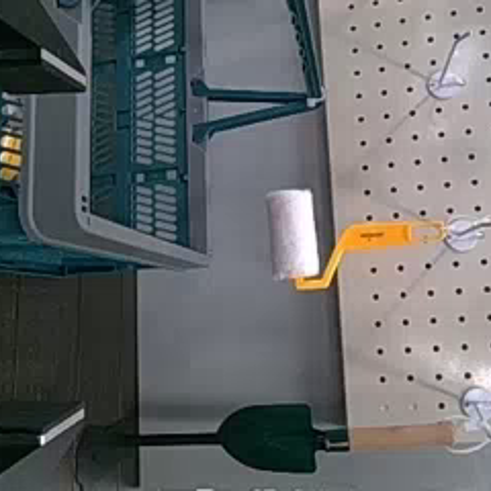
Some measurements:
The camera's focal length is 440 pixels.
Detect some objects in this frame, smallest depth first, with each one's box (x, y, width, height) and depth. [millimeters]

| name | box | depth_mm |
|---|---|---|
| yellow object | [295, 221, 153, 70] | 405 |
| metal hook | [426, 31, 45, 69] | 493 |

